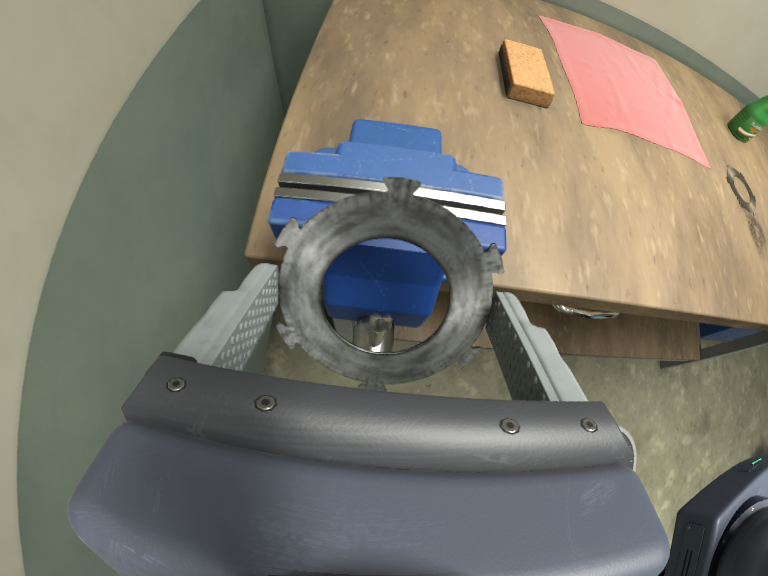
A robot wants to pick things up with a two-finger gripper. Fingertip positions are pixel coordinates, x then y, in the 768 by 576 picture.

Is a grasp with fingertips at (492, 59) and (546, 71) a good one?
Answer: Yes

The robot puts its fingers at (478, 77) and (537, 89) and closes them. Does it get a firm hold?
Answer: No

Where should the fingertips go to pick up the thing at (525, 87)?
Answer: [[496, 85], [554, 99]]

